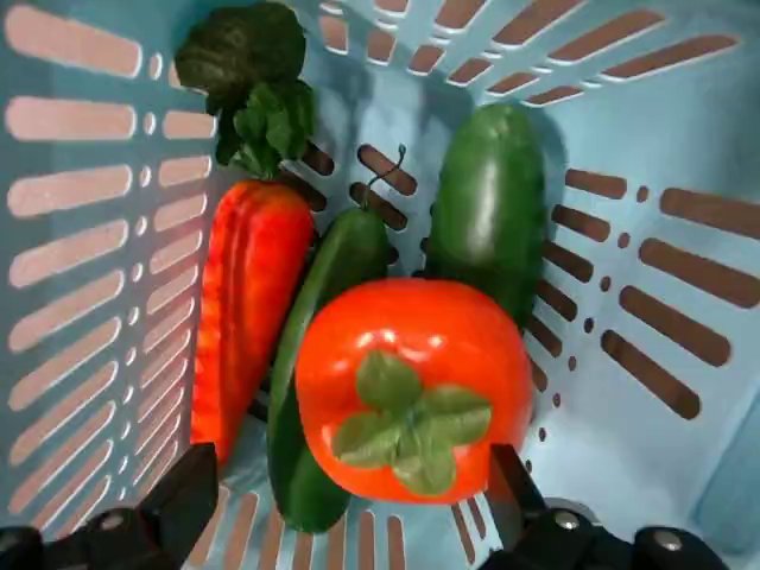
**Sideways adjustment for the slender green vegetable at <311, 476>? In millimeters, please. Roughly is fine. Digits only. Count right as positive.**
-23

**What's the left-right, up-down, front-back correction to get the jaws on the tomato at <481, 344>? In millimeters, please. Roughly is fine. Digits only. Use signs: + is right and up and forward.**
43, 34, 6

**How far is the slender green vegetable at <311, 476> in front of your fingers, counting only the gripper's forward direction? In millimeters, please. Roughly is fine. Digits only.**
44

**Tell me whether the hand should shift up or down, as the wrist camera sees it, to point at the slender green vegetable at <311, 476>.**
down

